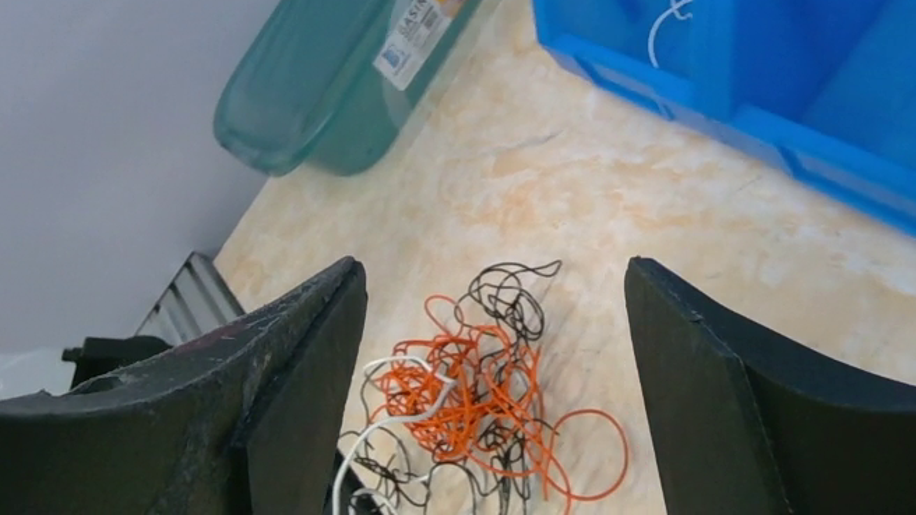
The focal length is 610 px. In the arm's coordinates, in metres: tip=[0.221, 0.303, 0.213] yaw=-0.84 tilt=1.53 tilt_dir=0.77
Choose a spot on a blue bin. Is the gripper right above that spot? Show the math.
Blue bin: at (894, 41)
Where the gripper would land: (745, 440)
Error right in the picture ~ 0.129 m
Error up in the picture ~ 0.184 m
Picture right, in the arm's axes = (cos(yaw), sin(yaw)) = (cos(-0.84), sin(-0.84)) = (0.667, -0.745)
Picture up, in the arm's axes = (-sin(yaw), cos(yaw)) = (0.745, 0.667)
Move = error right * picture right + error up * picture up = 0.129 * (0.667, -0.745) + 0.184 * (0.745, 0.667) = (0.223, 0.027) m
New position = tip + move = (0.221, 0.303) + (0.223, 0.027) = (0.444, 0.330) m
Length of the move = sqrt(0.223**2 + 0.027**2) = 0.225 m
Lined up (within 0.02 m)? 0.225 >= 0.02, so no
